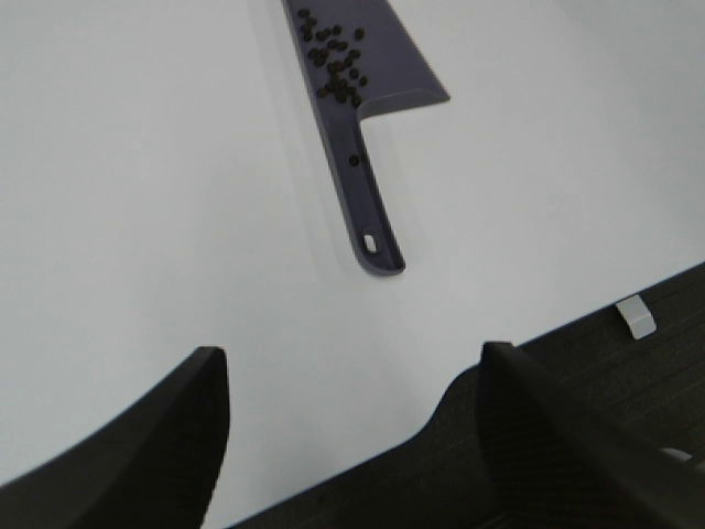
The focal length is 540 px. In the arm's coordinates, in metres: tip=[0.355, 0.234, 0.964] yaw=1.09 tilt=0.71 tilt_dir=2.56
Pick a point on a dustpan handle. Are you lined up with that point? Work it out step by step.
Dustpan handle: at (375, 222)
Going straight down, the gripper lands at: (309, 415)
Offset right in the picture ≈ 0.039 m
Offset up in the picture ≈ 0.125 m
Picture right, in the arm's axes = (cos(yaw), sin(yaw)) = (cos(1.09), sin(1.09)) = (0.462, 0.887)
Picture up, in the arm's axes = (-sin(yaw), cos(yaw)) = (-0.887, 0.462)
Move = offset right × picture right + offset up × picture up = 0.039 × (0.462, 0.887) + 0.125 × (-0.887, 0.462) = (-0.093, 0.092) m
Target = tip + move = (0.355, 0.234) + (-0.093, 0.092) = (0.262, 0.326) m
Distance to move = √((-0.093)² + 0.092²) = 0.131 m
Lined up (within 0.02 m)? 0.131 ≥ 0.02, so no
